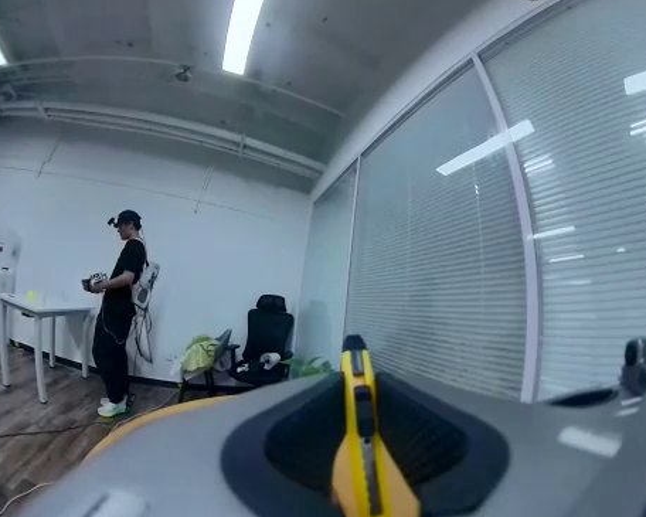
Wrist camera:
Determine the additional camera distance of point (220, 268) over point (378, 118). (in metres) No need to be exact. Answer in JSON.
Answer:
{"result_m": 0.9}
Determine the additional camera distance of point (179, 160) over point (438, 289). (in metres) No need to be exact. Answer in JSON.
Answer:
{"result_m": 1.6}
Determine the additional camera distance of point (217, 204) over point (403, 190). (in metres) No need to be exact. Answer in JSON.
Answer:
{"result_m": 1.4}
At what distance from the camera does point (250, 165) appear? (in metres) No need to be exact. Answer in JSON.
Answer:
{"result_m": 2.7}
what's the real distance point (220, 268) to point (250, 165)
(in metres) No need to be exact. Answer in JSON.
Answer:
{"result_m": 1.4}
